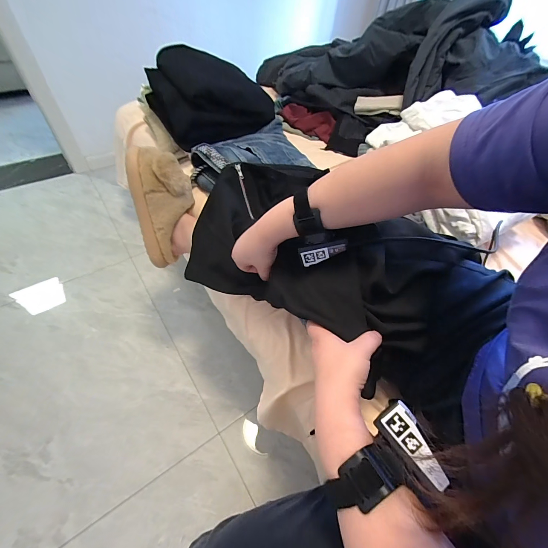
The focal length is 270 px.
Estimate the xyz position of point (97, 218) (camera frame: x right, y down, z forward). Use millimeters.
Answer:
(-879, -277, 1370)

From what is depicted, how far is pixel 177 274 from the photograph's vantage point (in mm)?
1135

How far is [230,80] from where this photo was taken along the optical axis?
766 mm

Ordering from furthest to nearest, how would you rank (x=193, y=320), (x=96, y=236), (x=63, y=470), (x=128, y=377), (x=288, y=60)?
(x=96, y=236) > (x=288, y=60) > (x=193, y=320) > (x=128, y=377) > (x=63, y=470)

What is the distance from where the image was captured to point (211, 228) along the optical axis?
0.589 metres

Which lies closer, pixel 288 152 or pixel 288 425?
pixel 288 425

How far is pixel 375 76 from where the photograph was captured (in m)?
0.936

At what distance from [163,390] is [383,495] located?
2.642ft

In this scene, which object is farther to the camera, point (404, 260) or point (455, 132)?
point (404, 260)

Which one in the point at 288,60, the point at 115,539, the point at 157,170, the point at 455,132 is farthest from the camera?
the point at 288,60

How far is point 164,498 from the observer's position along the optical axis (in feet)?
2.287

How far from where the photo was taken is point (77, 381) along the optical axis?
0.872m

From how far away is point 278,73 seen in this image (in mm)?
1147

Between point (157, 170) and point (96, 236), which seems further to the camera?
point (96, 236)

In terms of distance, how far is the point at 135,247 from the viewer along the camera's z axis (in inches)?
48.29

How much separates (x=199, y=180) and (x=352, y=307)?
0.600 metres

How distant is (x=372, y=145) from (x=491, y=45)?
54.6 cm

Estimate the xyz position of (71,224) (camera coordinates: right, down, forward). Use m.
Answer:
(-0.990, -0.241, 1.343)

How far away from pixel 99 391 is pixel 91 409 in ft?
0.173

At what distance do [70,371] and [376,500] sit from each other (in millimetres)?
1011

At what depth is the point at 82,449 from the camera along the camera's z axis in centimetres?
75.8

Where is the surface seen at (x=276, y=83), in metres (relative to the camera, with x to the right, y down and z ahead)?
(0.010, -0.806, 1.164)

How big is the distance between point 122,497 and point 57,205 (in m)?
1.393
